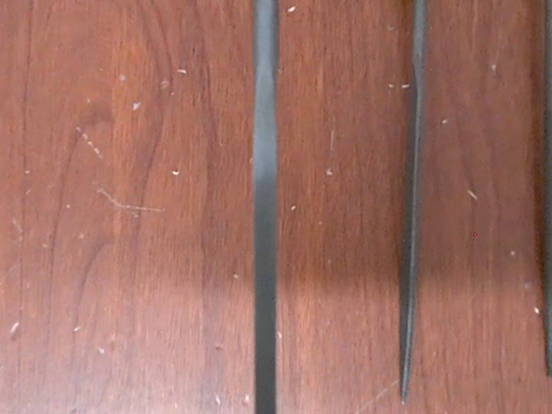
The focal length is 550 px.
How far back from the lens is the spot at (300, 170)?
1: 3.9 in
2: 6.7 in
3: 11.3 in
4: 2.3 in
2
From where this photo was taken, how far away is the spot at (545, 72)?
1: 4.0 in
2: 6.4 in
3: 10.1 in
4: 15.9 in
2
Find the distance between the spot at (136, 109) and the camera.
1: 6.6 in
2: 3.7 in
1
